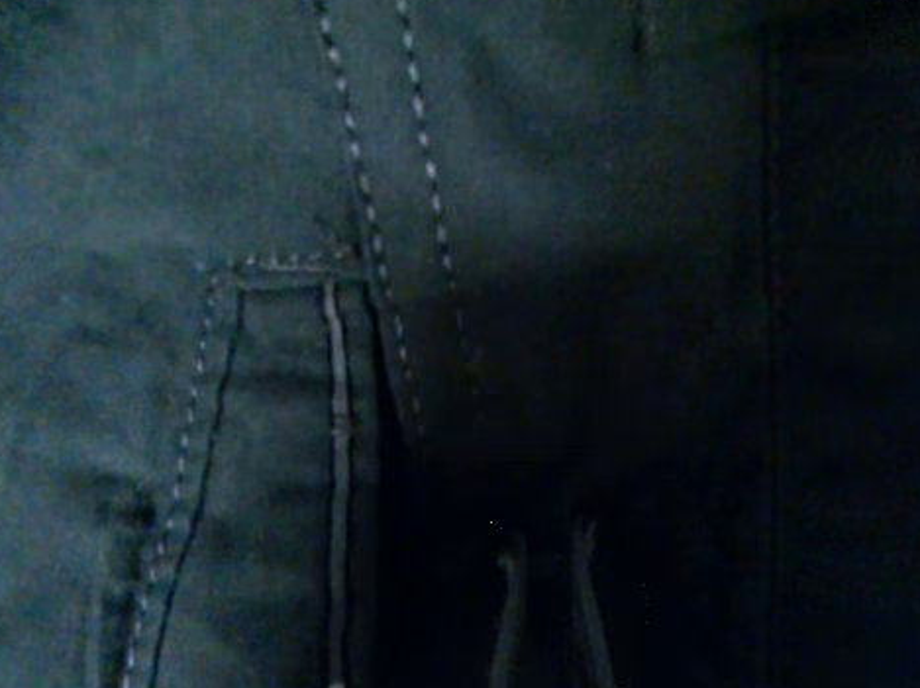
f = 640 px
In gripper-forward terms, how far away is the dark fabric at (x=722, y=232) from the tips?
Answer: 0.9cm
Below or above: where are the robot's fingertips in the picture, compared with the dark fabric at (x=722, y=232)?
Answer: below
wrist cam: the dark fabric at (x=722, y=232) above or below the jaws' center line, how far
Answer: up: 4.9cm
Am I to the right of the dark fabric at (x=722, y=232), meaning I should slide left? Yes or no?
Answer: no
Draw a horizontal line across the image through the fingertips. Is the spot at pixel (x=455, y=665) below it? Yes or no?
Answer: yes
